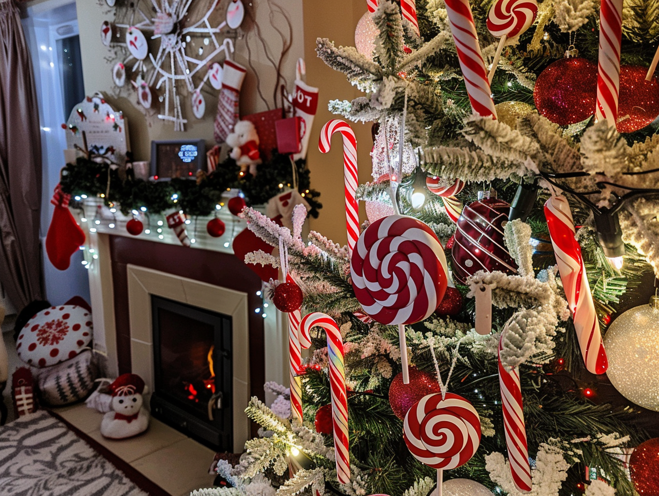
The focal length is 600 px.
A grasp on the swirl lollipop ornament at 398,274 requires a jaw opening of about 9.2 cm.
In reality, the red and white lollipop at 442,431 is 7.8 cm wide.
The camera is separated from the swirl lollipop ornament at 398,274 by 58.7 cm.
